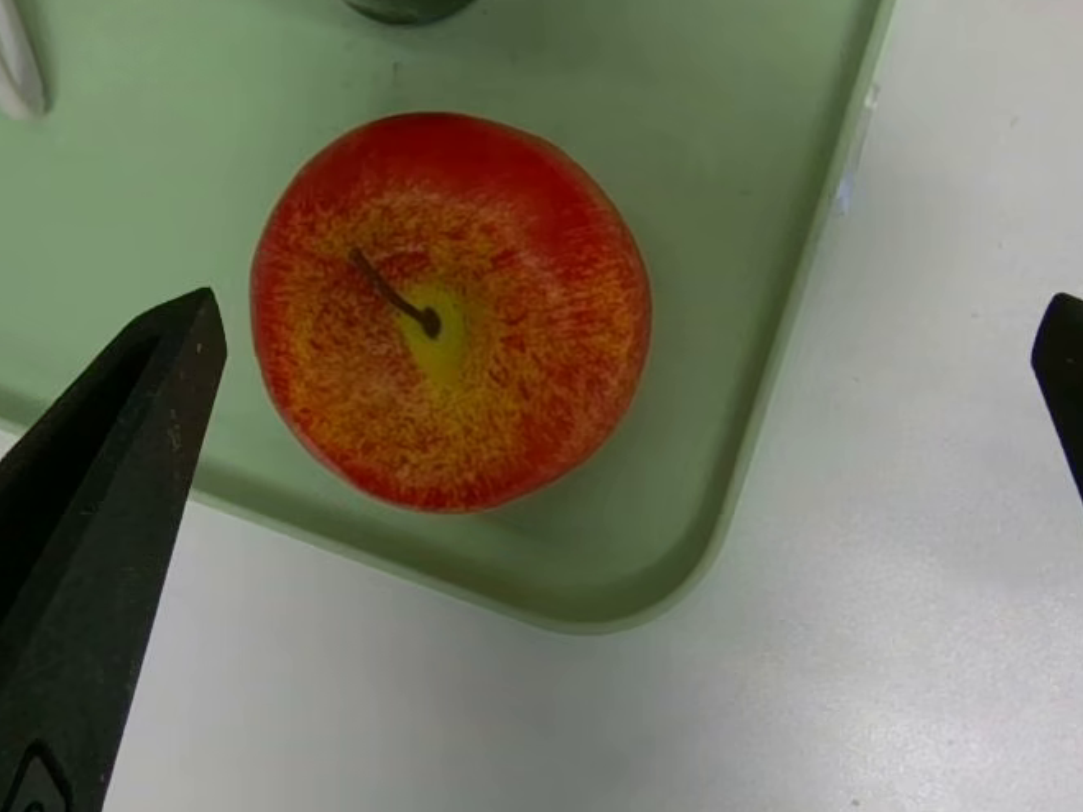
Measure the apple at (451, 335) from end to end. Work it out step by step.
True size ≈ 7.3 cm
Edge pixels: (451, 114), (451, 512)
Size in the image = 512 - 114 = 398 px
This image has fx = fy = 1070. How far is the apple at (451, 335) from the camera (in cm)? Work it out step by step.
Depth = focal length * true size / size in the image = 1070 * 7.3 / 398 = 19.6 cm
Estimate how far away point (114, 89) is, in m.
0.277
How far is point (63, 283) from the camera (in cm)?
28.1
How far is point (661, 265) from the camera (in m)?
0.250
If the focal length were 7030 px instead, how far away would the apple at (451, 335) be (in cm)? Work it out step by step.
Depth = focal length * true size / size in the image = 7030 * 7.3 / 398 = 128.9 cm
